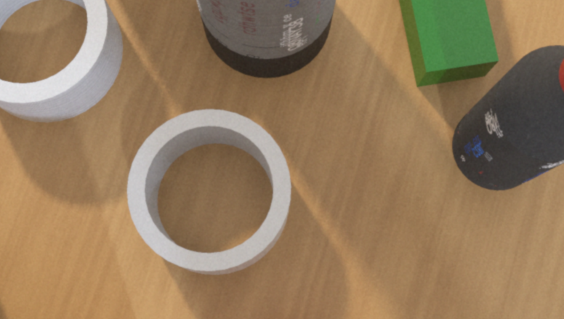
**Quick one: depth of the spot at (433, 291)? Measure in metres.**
0.476

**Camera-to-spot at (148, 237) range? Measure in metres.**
0.433

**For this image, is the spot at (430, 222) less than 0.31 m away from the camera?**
No.

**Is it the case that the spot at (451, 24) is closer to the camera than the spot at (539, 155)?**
No.

